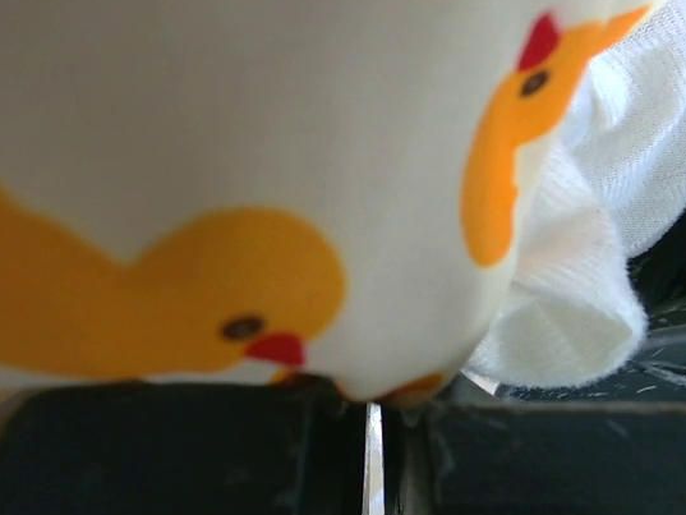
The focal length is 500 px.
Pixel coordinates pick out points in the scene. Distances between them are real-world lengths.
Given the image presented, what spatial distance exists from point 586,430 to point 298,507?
0.020 meters

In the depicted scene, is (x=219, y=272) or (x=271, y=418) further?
(x=219, y=272)

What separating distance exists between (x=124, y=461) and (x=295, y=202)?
37mm

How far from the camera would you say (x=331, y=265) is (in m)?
0.068

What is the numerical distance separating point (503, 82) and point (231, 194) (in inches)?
1.56

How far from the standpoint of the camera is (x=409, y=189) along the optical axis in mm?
68

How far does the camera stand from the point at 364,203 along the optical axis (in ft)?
0.218

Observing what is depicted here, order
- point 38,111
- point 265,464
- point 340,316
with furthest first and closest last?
1. point 340,316
2. point 38,111
3. point 265,464

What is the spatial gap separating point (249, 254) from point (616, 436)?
4.6cm

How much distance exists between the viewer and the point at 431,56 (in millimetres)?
60

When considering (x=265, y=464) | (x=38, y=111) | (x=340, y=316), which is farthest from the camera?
(x=340, y=316)

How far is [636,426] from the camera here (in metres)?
0.032

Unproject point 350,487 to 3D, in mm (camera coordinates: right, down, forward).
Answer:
(1, 28, 62)

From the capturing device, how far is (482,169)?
0.237ft

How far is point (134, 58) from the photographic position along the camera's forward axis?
0.052 m

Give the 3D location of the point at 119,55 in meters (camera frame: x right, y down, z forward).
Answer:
(-0.023, -0.021, 0.052)

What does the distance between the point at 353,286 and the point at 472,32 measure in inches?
1.47

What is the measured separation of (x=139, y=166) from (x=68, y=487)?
0.036 metres

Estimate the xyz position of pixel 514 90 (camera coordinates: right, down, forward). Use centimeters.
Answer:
(2.4, -2.4, 6.8)

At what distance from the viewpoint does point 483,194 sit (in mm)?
75

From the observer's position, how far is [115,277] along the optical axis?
63 millimetres

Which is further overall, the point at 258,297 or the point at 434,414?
the point at 258,297
